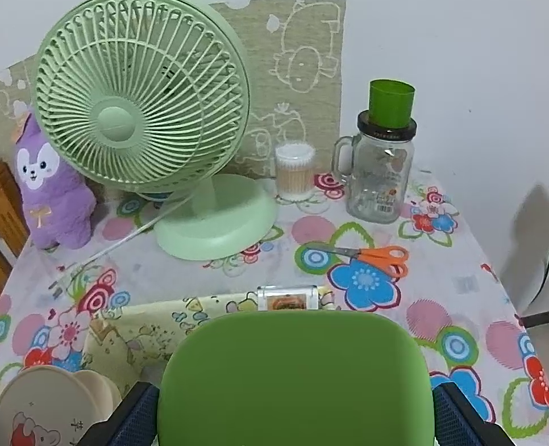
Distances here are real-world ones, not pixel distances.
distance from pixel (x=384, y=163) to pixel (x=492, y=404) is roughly 29 centimetres
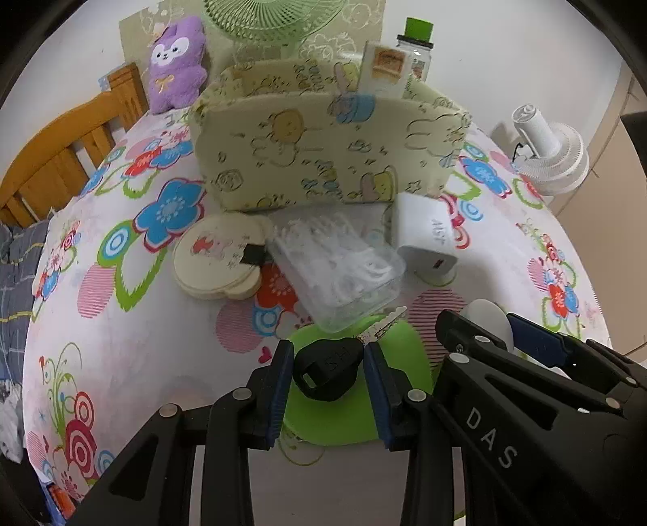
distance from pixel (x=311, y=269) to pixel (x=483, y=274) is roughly 14 centimetres
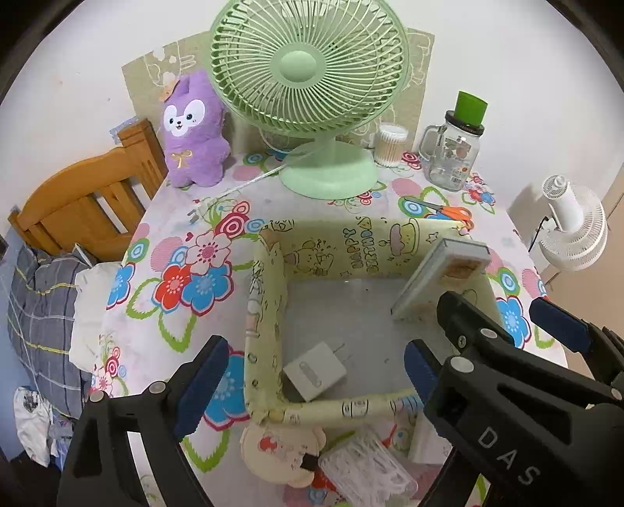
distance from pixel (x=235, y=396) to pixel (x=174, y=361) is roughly 9 centimetres
